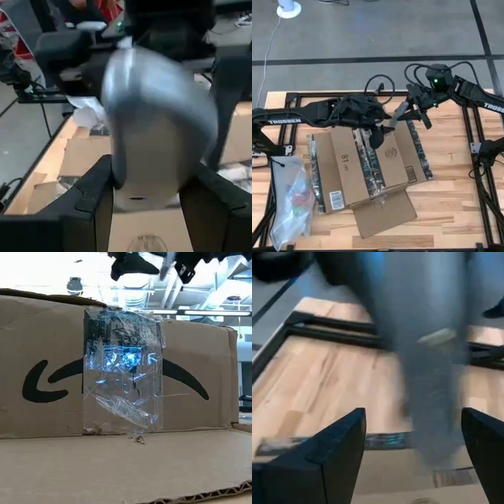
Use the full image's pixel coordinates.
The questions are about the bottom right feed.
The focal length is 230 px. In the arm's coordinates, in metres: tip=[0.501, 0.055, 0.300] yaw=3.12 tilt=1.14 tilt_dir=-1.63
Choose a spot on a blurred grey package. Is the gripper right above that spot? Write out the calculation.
Blurred grey package: at (432, 357)
Where the gripper would land: (416, 419)
Offset right in the image ≈ 0.001 m
Offset up in the image ≈ 0.002 m
Image right, in the arm's axes = (cos(yaw), sin(yaw)) = (cos(3.12), sin(3.12)) = (-1.000, 0.022)
Image up, in the arm's axes = (-sin(yaw), cos(yaw)) = (-0.022, -1.000)
Move = offset right × image right + offset up × image up = 0.001 × (-1.000, 0.022) + 0.002 × (-0.022, -1.000) = (-0.001, -0.002) m
Target = tip + move = (0.501, 0.055) + (-0.001, -0.002) = (0.500, 0.053) m
Length of the move = √((-0.001)² + (-0.002)²) = 0.002 m
Lined up (within 0.02 m)? 0.002 < 0.02, so yes
